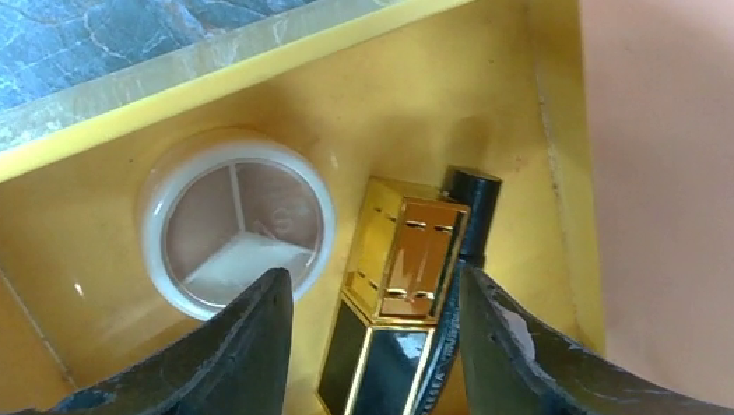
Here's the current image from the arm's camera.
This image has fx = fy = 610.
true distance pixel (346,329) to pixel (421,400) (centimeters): 3
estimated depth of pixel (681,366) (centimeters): 11
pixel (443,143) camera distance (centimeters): 19
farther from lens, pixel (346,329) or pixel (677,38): pixel (346,329)
